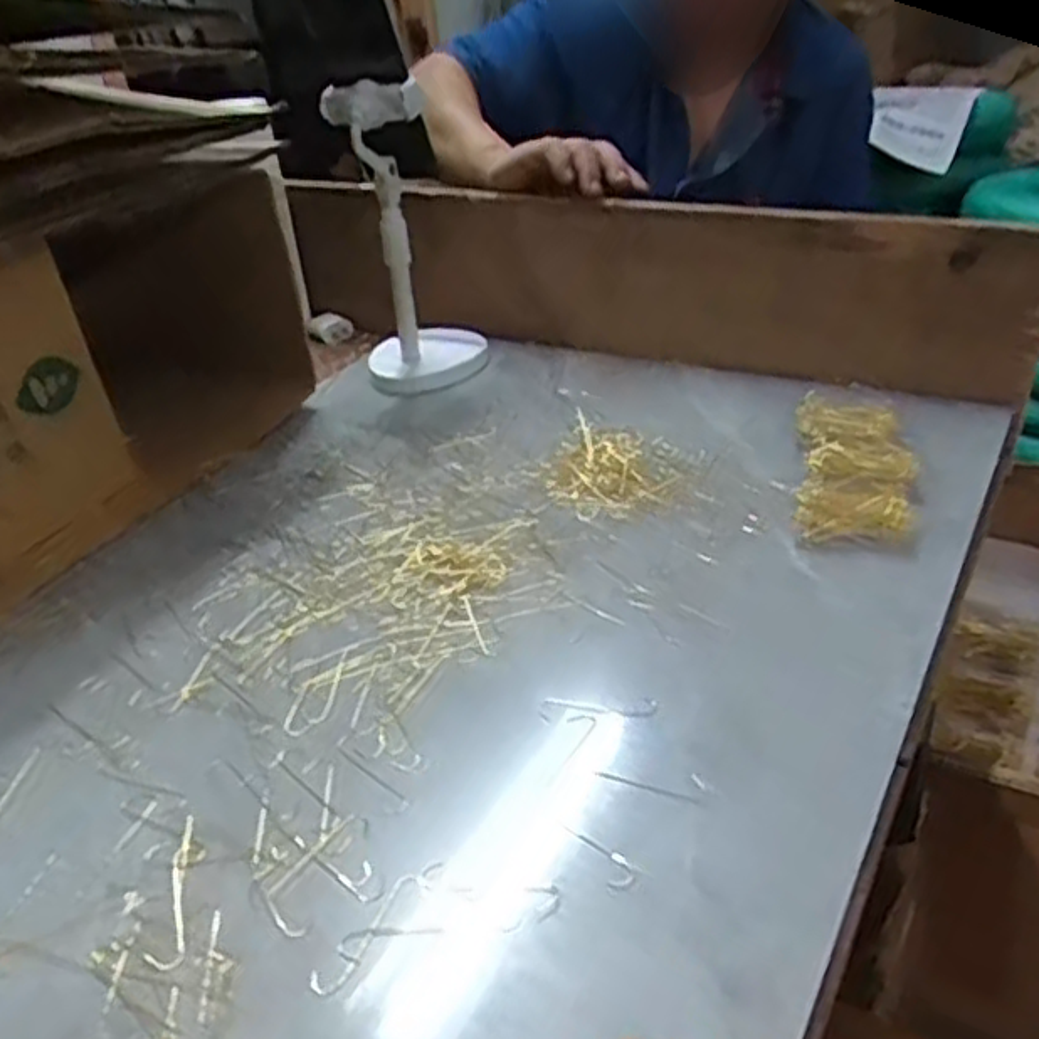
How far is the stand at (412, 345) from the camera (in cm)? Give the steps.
Opposite edges: (378, 82), (434, 391)
Physical span ~ 28.8 cm
Apparent span = sqrt((434 - 378)**2 + (391 - 82)**2) = 314 px
Focal length ~ 950 px
Distance from the camera = focal length * physical span / apparent span = 950 * 28.8 / 314 = 87.1 cm
